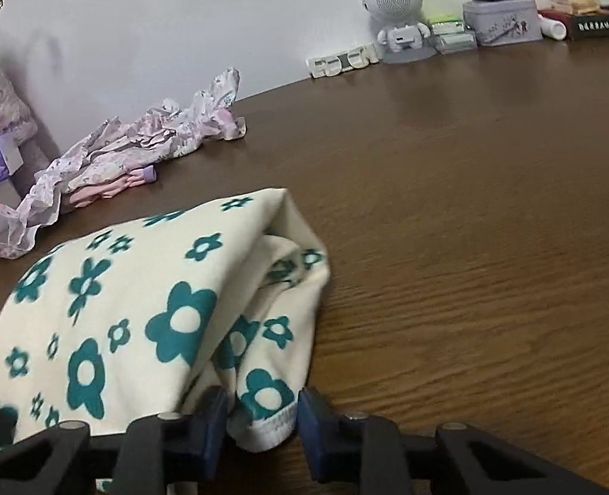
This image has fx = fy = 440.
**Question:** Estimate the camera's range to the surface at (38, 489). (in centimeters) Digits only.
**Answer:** 5.4

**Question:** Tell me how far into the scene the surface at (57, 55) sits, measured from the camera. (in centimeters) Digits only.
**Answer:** 64.6

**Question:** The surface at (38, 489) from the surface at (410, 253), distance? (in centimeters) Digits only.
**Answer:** 20.7

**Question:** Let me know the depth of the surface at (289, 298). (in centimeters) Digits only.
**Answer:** 17.4

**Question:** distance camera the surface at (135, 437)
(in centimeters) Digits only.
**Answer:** 8.0

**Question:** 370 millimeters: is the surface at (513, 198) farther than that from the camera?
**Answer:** nope

